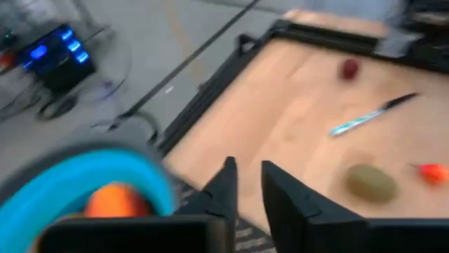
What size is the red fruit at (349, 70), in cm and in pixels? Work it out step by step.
True size ≈ 4.6 cm
Opposite edges: (348, 79), (352, 59)
Size in the image = √((352 − 348)² + (79 − 59)²) = 20 px
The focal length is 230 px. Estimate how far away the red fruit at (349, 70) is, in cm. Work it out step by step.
Depth = focal length × true size ÷ size in the image = 230 × 4.6 ÷ 20 = 52.9 cm
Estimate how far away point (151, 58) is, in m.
2.221
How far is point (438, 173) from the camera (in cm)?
34.7
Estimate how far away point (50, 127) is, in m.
1.792
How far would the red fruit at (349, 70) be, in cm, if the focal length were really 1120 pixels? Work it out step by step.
Depth = focal length × true size ÷ size in the image = 1120 × 4.6 ÷ 20 = 257.6 cm
